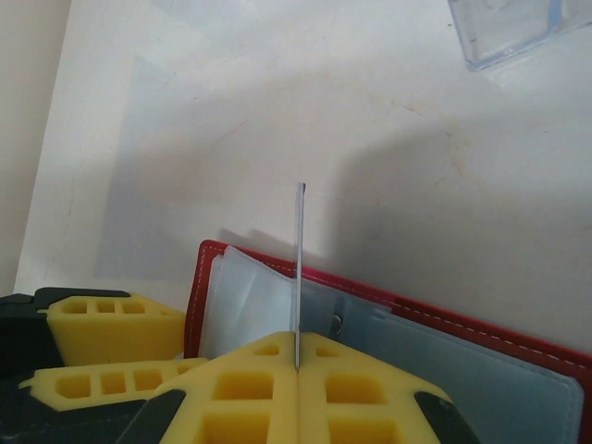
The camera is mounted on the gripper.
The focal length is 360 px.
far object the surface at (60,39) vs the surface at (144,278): The surface at (60,39).
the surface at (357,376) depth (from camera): 0.071m.
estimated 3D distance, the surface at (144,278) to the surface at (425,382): 0.208m.
